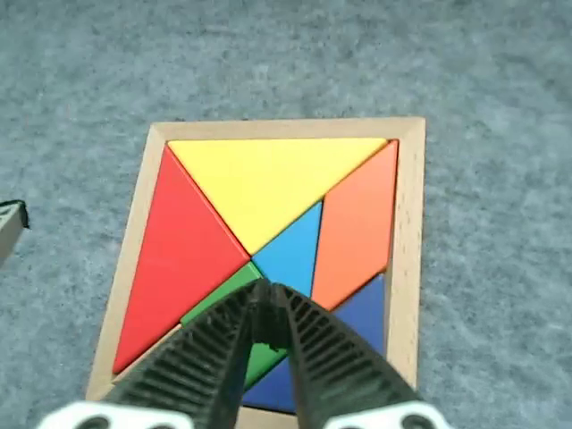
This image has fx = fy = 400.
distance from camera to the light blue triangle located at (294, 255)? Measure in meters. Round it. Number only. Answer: 0.15
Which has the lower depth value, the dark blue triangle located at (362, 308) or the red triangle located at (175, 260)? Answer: dark blue triangle
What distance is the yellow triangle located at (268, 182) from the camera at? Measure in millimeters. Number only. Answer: 163
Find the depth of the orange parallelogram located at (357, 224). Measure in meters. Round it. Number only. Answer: 0.15
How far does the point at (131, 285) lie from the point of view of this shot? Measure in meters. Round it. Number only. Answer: 0.17
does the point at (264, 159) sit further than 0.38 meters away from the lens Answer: no
